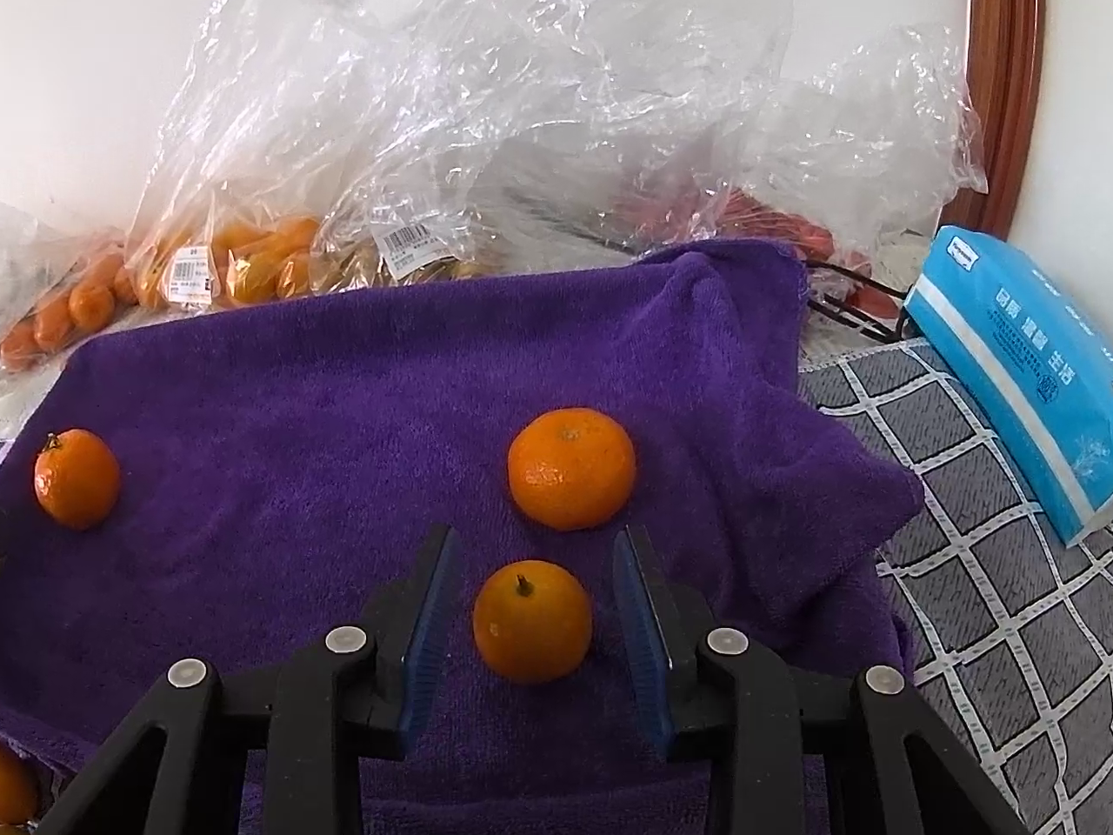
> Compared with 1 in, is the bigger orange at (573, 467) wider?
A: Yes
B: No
A
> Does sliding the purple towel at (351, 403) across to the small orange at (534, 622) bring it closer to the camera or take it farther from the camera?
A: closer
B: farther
A
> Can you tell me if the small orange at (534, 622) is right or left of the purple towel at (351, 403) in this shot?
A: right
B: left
A
